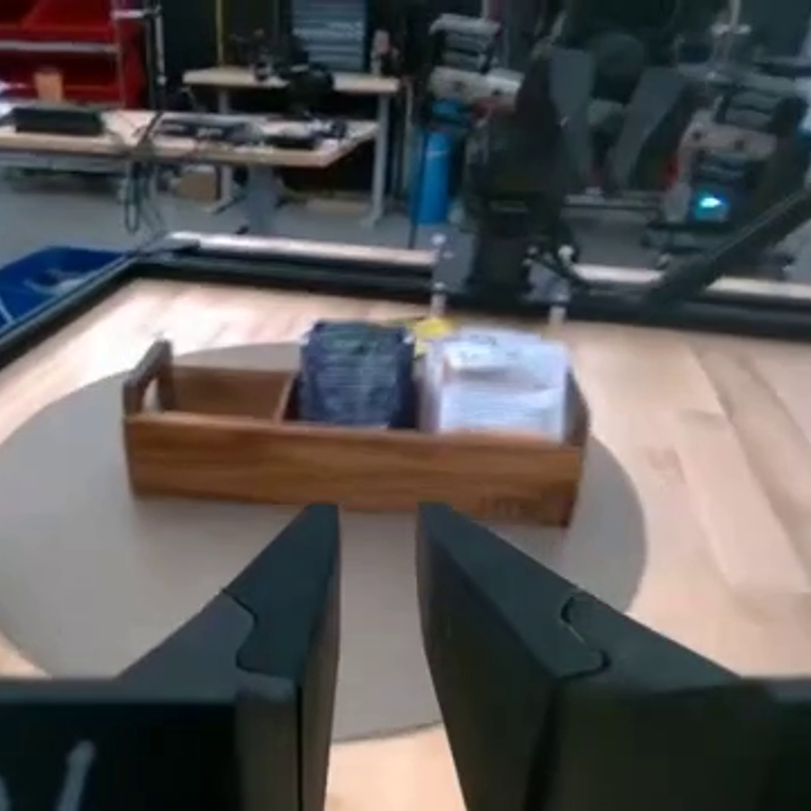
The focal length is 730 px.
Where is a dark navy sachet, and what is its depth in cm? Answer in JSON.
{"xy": [357, 357], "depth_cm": 41.8}
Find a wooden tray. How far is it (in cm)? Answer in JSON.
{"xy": [215, 447], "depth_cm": 38.5}
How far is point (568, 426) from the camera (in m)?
0.375
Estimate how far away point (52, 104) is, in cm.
216.6
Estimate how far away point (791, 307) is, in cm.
65.6
